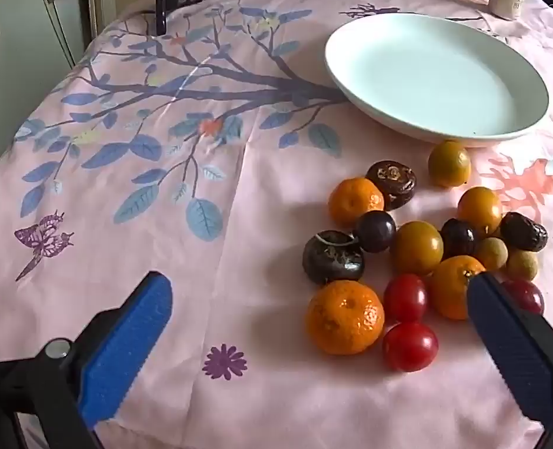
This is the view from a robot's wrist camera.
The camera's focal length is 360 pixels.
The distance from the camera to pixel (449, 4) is 50 cm.
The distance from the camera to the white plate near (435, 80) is 35 cm.
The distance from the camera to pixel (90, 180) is 31 cm.
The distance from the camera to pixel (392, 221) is 22 cm.
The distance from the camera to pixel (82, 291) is 25 cm.
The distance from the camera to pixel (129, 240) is 27 cm.
